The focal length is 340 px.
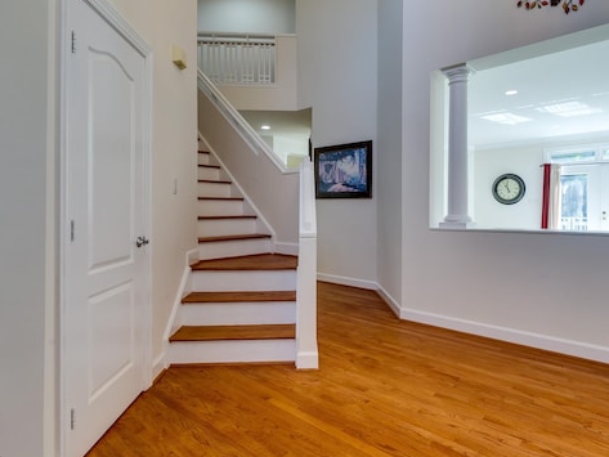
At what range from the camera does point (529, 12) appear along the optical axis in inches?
102

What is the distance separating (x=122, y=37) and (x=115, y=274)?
50.6 inches

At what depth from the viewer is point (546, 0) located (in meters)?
2.52

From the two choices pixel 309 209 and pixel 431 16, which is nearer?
pixel 309 209

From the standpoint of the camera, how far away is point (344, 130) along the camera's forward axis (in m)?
4.69

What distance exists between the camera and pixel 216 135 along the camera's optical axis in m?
4.28

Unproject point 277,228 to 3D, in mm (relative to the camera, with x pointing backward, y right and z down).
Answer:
(-3733, -282, -10)

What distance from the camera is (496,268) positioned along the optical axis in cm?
291

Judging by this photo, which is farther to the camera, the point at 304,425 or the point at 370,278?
the point at 370,278

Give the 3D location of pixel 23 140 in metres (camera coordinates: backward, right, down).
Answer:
(-1.30, -1.02, -0.33)

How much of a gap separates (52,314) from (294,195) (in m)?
2.45

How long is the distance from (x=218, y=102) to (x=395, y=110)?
2.17 metres

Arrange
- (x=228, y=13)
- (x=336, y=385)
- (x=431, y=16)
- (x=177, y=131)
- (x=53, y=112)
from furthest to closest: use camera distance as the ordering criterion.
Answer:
(x=228, y=13), (x=431, y=16), (x=177, y=131), (x=336, y=385), (x=53, y=112)

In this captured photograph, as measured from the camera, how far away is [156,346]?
2341 millimetres

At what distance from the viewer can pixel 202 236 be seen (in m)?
3.38

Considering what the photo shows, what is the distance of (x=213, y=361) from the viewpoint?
2.53 m

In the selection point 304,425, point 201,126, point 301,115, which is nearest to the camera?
point 304,425

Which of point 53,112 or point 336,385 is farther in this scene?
point 336,385

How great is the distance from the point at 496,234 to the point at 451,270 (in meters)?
0.52

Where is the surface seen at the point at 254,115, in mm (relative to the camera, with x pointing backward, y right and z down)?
(-5803, -843, -1953)

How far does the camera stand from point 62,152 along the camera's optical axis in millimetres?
1429

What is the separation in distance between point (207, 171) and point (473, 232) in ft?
9.69

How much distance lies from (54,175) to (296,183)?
7.75ft
